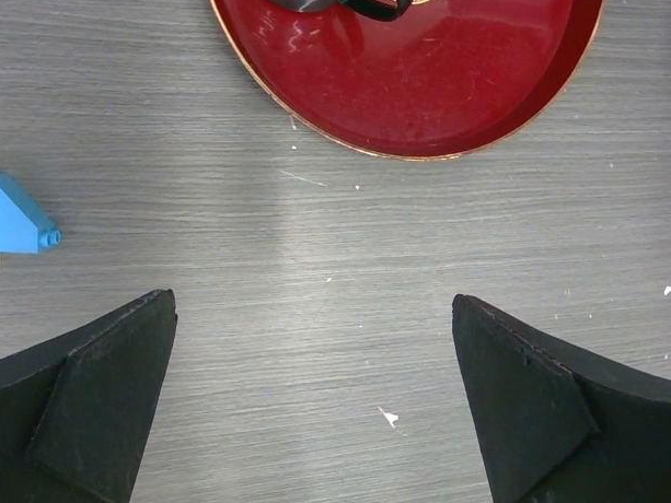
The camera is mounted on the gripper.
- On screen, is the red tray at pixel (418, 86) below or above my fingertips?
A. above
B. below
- A
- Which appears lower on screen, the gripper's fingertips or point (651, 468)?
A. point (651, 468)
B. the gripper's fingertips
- A
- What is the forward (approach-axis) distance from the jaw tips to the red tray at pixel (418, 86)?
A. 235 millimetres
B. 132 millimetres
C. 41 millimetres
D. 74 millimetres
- A
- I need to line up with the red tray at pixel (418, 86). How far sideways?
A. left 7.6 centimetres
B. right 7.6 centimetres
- B
